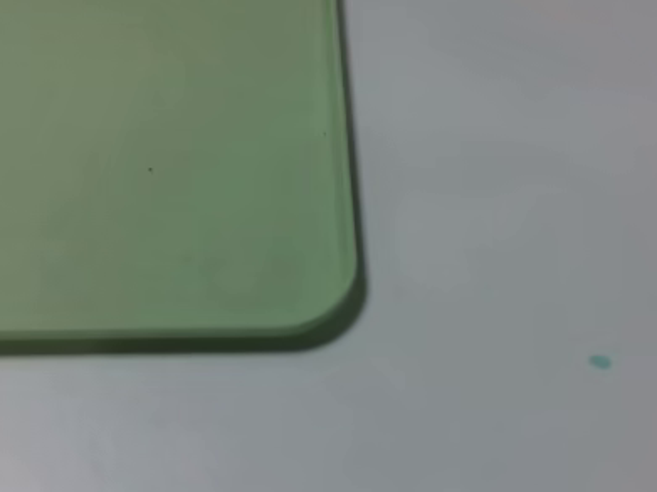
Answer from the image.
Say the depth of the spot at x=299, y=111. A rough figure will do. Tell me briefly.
I'd estimate 477 mm.
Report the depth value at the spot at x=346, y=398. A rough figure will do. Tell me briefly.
Approximately 399 mm.
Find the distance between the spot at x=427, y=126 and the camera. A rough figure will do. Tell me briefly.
Around 481 mm.
